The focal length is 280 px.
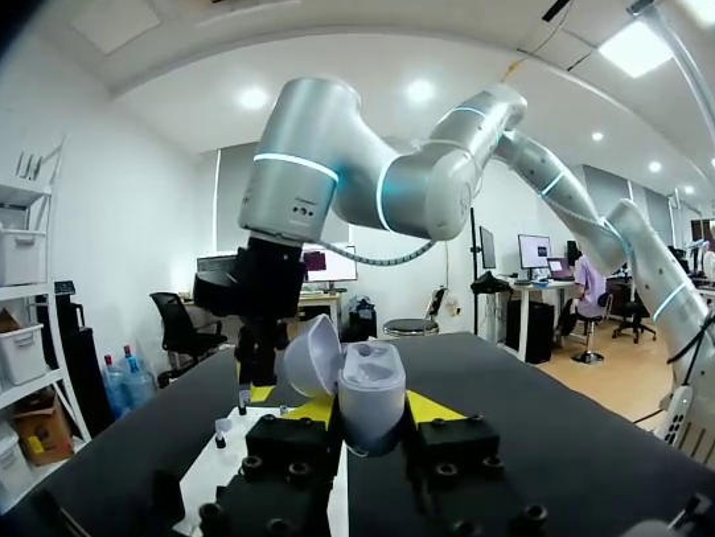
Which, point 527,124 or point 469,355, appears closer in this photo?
point 469,355

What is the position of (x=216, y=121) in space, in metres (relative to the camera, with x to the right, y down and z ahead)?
(-1.401, -1.473, 2.217)

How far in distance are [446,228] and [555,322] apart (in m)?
3.127

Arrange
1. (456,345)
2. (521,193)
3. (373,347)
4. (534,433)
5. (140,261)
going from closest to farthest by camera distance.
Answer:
(373,347) → (534,433) → (456,345) → (140,261) → (521,193)

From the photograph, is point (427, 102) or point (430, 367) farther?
point (427, 102)

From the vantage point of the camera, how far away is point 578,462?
149mm

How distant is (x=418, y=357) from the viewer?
0.535 m

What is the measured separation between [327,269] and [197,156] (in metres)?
2.220

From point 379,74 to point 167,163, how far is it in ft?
7.285

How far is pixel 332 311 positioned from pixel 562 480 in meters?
2.169

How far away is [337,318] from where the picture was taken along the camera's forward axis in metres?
2.380

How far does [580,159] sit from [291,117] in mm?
4174

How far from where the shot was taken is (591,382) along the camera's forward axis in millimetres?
1283

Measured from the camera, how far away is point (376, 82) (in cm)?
193.7

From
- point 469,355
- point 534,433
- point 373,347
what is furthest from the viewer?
point 469,355

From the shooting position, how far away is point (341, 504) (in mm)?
162

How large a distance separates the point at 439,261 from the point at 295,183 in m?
2.728

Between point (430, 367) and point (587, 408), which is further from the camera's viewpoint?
point (430, 367)

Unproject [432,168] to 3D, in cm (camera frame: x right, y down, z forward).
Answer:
(7.8, -10.6, 27.4)

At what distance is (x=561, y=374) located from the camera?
5.144 ft

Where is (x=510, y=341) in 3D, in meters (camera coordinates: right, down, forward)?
(1.444, 0.676, 2.276)

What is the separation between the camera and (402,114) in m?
2.429

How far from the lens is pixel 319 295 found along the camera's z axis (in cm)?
230.8
